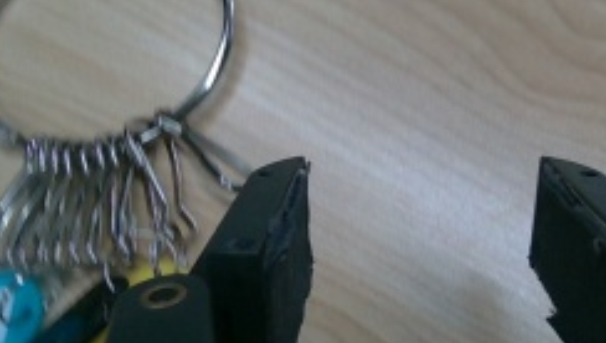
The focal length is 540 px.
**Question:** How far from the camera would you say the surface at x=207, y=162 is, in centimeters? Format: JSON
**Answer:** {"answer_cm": 15.8}

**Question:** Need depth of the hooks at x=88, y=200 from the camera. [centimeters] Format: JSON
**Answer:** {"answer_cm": 15.8}

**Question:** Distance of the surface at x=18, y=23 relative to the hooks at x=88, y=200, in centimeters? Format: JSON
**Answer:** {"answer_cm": 7.6}

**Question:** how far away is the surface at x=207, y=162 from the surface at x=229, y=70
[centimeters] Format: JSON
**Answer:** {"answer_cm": 3.3}

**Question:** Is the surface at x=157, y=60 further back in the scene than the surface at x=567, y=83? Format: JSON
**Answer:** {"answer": true}

